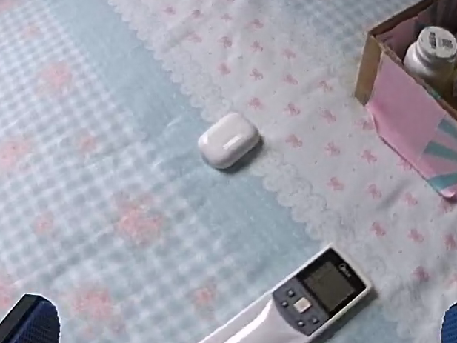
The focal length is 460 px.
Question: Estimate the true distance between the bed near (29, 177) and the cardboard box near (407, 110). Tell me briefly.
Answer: That's roughly 390mm.

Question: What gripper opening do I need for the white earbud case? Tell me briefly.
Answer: 60mm, roughly.

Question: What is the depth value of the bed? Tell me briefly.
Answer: Looks like 446mm.

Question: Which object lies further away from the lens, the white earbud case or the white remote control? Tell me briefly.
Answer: The white earbud case is the more distant one.

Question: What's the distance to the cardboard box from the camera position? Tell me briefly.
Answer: The depth is 414mm.

